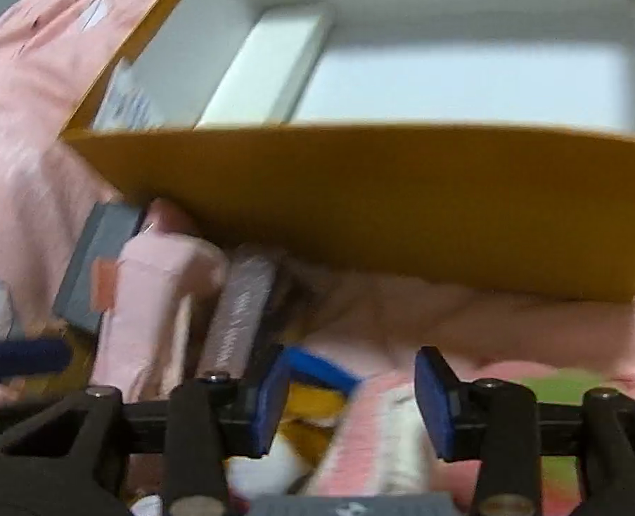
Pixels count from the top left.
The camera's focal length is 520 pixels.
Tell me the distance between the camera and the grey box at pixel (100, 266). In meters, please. 0.223 m
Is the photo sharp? No, the photo looks soft and somewhat blurry.
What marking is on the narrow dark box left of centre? It has a line of pale lettering running along its length.
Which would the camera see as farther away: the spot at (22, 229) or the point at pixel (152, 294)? the spot at (22, 229)
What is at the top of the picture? It is an open cardboard box with a white interior.
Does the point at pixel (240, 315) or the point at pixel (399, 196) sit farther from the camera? the point at pixel (240, 315)
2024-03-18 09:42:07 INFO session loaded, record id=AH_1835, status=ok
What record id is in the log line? The record id is AH_1835.
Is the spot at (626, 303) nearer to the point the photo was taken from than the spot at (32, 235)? yes
